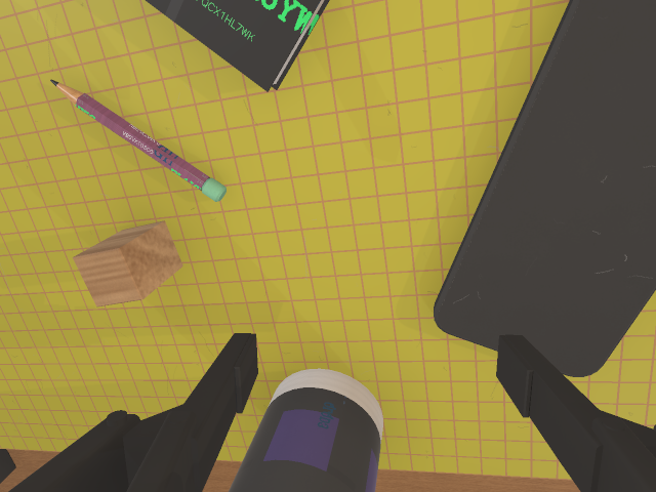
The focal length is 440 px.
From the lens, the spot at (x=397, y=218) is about 19.3 centimeters away.
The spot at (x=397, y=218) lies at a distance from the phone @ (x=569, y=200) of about 6.7 centimeters.
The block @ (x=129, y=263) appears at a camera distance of 19.0 centimeters.
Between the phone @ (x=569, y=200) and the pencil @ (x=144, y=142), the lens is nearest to the phone.
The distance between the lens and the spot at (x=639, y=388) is 20.0 centimeters.
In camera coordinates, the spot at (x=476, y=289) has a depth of 18.9 centimeters.
